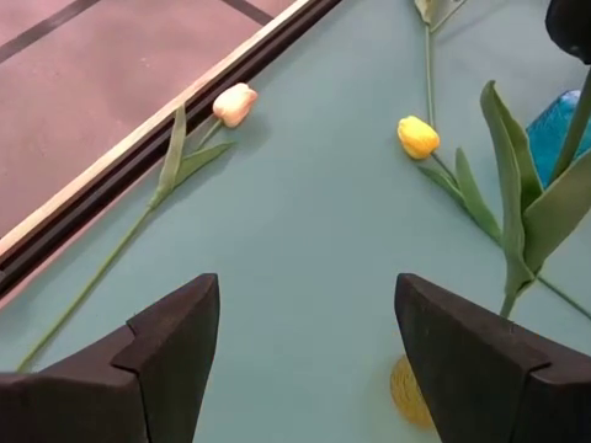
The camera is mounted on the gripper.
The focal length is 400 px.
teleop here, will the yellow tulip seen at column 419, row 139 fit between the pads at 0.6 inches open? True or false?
false

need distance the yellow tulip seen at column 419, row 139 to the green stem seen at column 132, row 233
approx. 11.6 inches

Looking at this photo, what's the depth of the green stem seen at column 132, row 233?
approx. 14.4 inches

